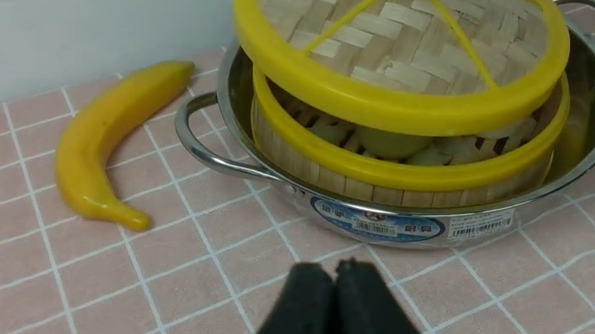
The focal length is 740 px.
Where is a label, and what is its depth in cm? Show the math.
Pixel: (384, 228)
Opposite edges: (317, 213), (437, 235)
Size in pixels = √((437 - 317)² + (235 - 213)²) = 122 px
Real size ≈ 7.3 cm
Depth = focal length · real size / size in pixels = 740 · 7.3 / 122 = 44.3 cm
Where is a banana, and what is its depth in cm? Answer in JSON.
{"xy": [131, 101], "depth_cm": 57.1}
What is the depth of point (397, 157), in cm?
44.5
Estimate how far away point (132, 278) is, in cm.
47.5
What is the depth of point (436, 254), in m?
0.483
